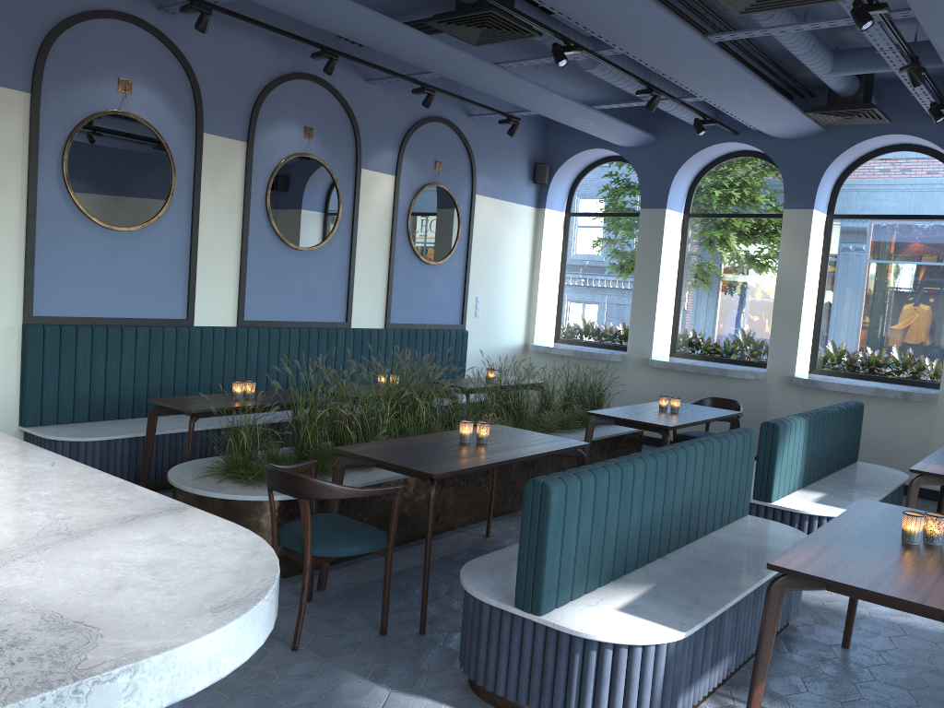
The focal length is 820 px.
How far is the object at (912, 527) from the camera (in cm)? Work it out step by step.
Endpoints: (914, 510), (910, 544)
True span ≈ 13.8 cm
Apparent span = √((914 - 910)² + (544 - 510)²) = 34 px
Depth = focal length × true span / apparent span = 820 × 13.8 / 34 = 332.8 cm
